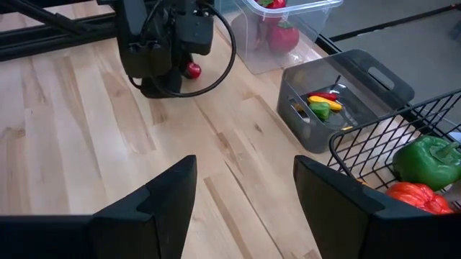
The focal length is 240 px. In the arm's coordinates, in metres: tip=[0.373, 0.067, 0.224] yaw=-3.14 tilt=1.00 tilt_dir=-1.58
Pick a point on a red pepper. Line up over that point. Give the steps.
Red pepper: at (413, 193)
Spot straight below the gripper: (232, 252)
Gap right in the image ≈ 0.232 m
Gap up in the image ≈ 0.062 m
Image right, in the arm's axes = (cos(yaw), sin(yaw)) = (cos(-3.14), sin(-3.14)) = (-1.000, -0.002)
Image up, in the arm's axes = (-sin(yaw), cos(yaw)) = (0.002, -1.000)
Move = gap right × image right + gap up × image up = 0.232 × (-1.000, -0.002) + 0.062 × (0.002, -1.000) = (-0.232, -0.062) m
Target = tip + move = (0.373, 0.067) + (-0.232, -0.062) = (0.141, 0.005) m
Length of the move = √((-0.232)² + (-0.062)²) = 0.240 m
Lined up before moving (within 0.02 m)? 0.240 ≥ 0.02, so no
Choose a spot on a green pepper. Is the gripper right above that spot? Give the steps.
Green pepper: at (426, 162)
Spot straight below the gripper: (232, 252)
Gap right in the image ≈ 0.263 m
Gap up in the image ≈ 0.102 m
Image right, in the arm's axes = (cos(yaw), sin(yaw)) = (cos(-3.14), sin(-3.14)) = (-1.000, -0.002)
Image up, in the arm's axes = (-sin(yaw), cos(yaw)) = (0.002, -1.000)
Move = gap right × image right + gap up × image up = 0.263 × (-1.000, -0.002) + 0.102 × (0.002, -1.000) = (-0.263, -0.103) m
Target = tip + move = (0.373, 0.067) + (-0.263, -0.103) = (0.110, -0.036) m
Length of the move = √((-0.263)² + (-0.103)²) = 0.282 m
Lined up (within 0.02 m)? 0.282 ≥ 0.02, so no
